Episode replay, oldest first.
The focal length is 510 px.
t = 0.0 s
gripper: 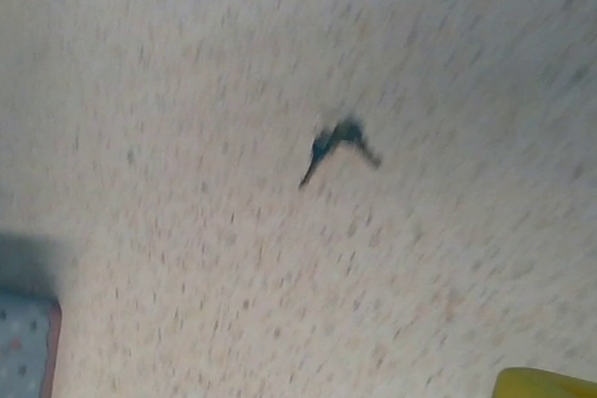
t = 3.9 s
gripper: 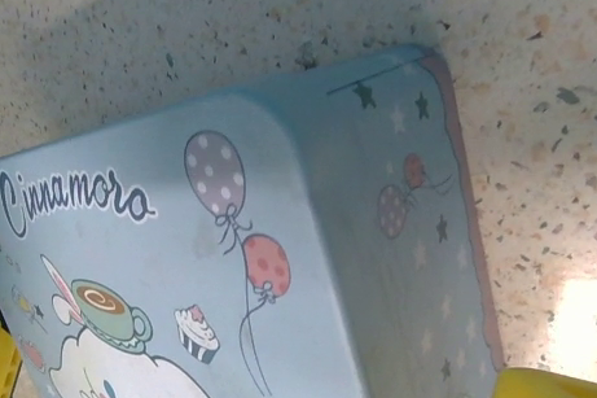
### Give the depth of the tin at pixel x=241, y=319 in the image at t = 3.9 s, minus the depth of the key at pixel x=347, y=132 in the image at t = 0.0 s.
-15cm

